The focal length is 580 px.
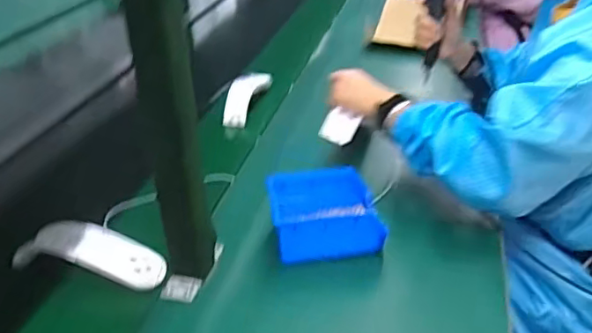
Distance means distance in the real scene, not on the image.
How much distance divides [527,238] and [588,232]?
8.5 centimetres

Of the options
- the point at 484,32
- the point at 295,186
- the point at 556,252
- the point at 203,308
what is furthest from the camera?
the point at 484,32

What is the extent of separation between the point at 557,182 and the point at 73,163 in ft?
3.875

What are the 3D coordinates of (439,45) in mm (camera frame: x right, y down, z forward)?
(244, -206, 994)

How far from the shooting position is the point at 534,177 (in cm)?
72.0

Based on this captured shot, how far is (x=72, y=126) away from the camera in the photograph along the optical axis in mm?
1455

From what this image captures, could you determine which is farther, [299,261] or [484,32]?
[484,32]

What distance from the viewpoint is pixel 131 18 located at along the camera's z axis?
1.762 feet

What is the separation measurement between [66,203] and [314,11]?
94.0cm

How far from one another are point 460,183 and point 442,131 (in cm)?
7.4

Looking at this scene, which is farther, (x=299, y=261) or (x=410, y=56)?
(x=410, y=56)

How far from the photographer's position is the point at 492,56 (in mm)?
1084

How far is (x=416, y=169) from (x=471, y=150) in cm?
8.7

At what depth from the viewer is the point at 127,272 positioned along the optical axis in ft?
2.263

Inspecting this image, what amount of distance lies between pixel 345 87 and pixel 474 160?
24.4 cm

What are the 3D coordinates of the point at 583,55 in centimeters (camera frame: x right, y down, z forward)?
(34.3, -13.2, 69.7)

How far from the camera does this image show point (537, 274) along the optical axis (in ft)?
2.870

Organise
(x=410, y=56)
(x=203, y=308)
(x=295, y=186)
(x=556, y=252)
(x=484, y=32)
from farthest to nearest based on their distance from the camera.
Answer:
(x=484, y=32), (x=410, y=56), (x=556, y=252), (x=295, y=186), (x=203, y=308)

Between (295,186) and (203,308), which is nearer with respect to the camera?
(203,308)

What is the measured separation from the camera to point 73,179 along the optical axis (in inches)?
60.33

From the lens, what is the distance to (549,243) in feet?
2.841

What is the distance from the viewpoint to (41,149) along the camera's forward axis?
145.5 centimetres

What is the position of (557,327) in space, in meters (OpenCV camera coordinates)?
(0.392, 0.241, 0.876)
